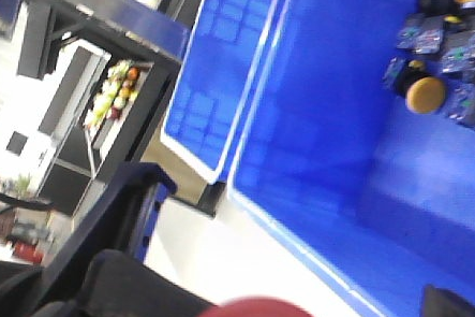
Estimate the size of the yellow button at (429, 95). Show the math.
Actual size ≈ 3.8 cm
Edge pixels: (406, 95), (445, 95)
Size in pixels = 445 − 406 = 39 px
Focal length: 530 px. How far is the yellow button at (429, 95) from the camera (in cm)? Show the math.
Distance = focal length × actual size / size in pixels = 530 × 3.8 / 39 = 51.6 cm
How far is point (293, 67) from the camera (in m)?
0.565
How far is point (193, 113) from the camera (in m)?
1.006
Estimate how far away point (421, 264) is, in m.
0.478
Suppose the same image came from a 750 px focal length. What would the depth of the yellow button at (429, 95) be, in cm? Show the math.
Distance = focal length × actual size / size in pixels = 750 × 3.8 / 39 = 73.1 cm
